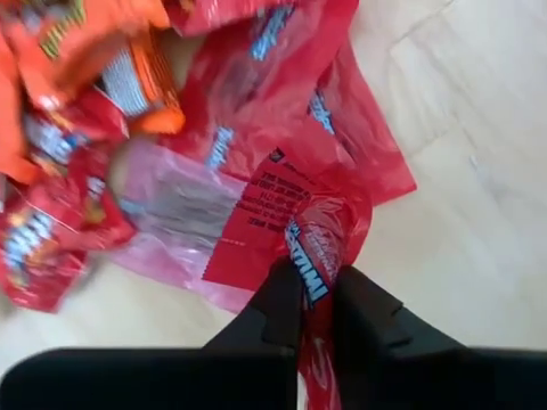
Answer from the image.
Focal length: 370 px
point (x=523, y=292) camera depth - 16.4 centimeters
point (x=373, y=188) z distance from camera - 16.6 centimeters
point (x=362, y=40) z distance from camera - 16.3 centimeters
point (x=317, y=218)/point (x=286, y=82) farther from lens - point (x=286, y=82)
